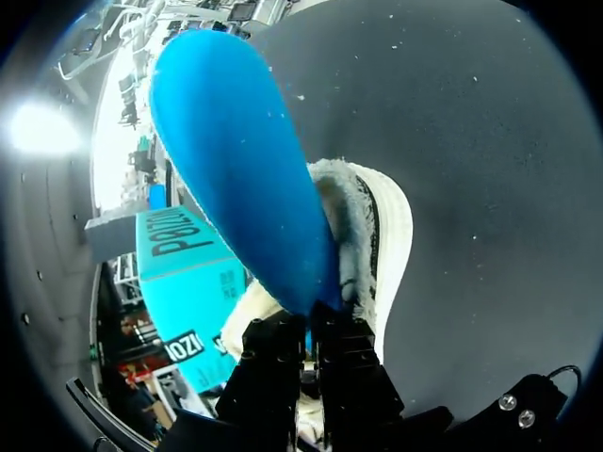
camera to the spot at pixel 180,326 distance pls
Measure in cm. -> 21.2
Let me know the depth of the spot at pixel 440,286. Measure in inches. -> 4.3
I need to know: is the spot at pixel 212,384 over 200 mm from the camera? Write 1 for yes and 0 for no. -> 1
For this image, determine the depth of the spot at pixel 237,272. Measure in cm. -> 27.4
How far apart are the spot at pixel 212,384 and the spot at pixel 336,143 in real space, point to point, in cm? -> 44.9
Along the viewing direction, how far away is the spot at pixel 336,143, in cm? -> 14.7
